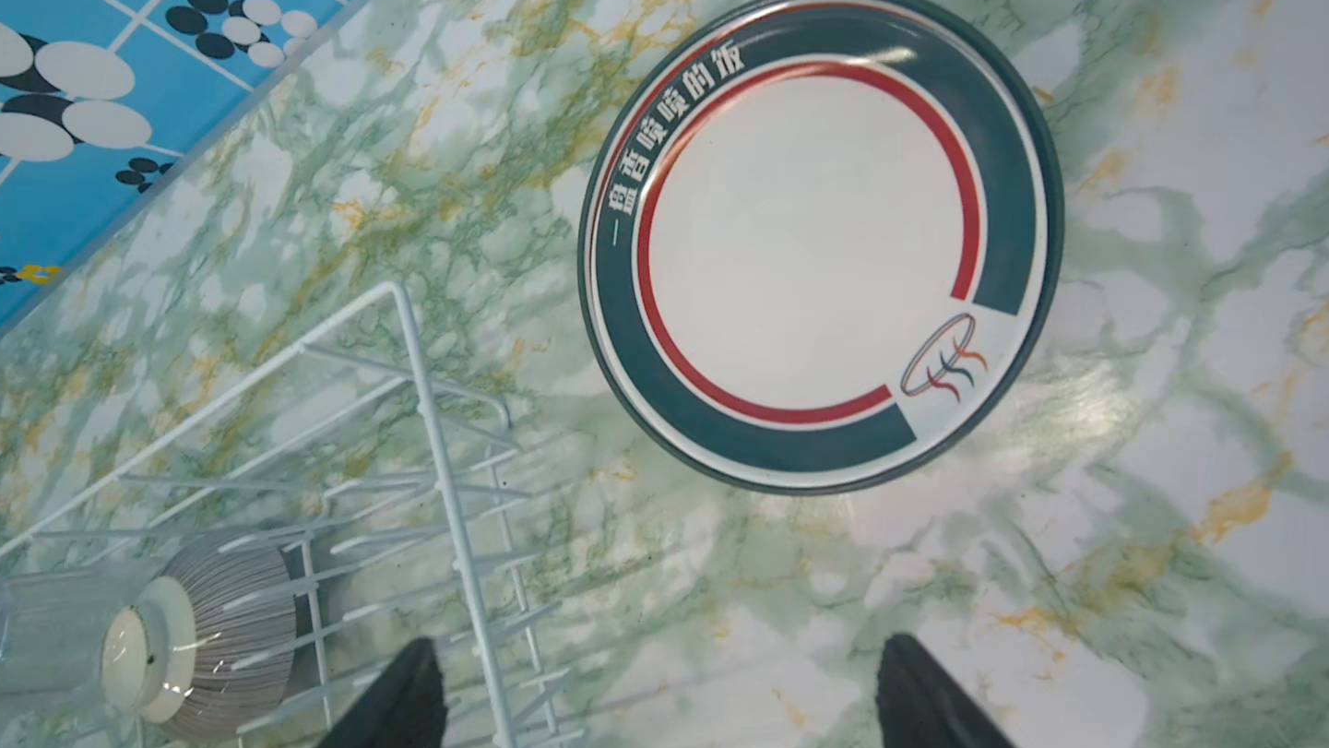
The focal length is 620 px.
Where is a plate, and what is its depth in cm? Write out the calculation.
Pixel: (820, 242)
Opposite edges: (579, 239), (1062, 239)
Size in the image = 1062 - 579 = 483 px
Real size ≈ 19.1 cm
Depth = focal length × real size / size in the image = 620 × 19.1 / 483 = 24.5 cm
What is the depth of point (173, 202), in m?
0.522
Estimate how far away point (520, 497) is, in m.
0.331
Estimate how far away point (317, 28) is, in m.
0.497
